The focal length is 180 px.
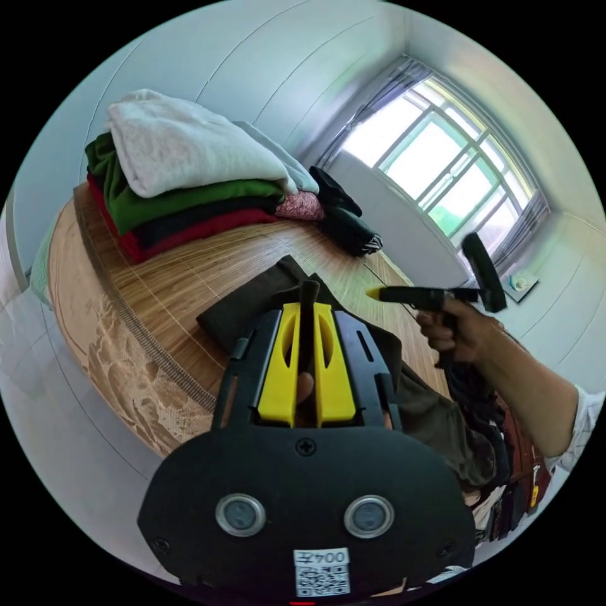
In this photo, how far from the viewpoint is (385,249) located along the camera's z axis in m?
2.30

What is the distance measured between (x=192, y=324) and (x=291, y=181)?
0.37 m

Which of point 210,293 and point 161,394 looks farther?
point 210,293

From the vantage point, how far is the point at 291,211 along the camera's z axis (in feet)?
1.83

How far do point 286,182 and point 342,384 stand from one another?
417 millimetres

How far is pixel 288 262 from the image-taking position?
0.39 metres

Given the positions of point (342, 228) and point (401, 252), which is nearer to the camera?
point (342, 228)

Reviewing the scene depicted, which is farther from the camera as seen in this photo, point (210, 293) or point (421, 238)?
point (421, 238)

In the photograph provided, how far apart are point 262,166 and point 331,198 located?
0.57 meters

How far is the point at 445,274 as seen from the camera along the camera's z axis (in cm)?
216.6

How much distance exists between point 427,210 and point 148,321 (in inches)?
116.06

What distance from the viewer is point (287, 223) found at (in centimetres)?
60.5

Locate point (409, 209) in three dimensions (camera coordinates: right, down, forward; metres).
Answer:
(1.427, -1.372, 1.985)

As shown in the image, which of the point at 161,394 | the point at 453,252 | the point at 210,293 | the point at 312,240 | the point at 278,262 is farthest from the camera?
the point at 453,252

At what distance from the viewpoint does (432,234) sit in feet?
6.60

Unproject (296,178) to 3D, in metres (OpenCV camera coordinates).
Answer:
(-0.028, -0.378, 0.436)

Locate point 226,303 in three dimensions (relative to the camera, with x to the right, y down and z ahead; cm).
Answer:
(-10.7, -0.8, 22.6)

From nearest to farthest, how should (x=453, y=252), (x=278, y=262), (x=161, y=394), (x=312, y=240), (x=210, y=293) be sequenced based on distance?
(x=161, y=394) → (x=210, y=293) → (x=278, y=262) → (x=312, y=240) → (x=453, y=252)

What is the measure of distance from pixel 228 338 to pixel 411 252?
8.871 ft

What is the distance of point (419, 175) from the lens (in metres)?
1.76

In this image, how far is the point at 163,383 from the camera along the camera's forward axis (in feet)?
0.47

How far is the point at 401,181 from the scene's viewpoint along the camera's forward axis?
6.190 feet

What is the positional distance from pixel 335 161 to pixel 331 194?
2.06 metres
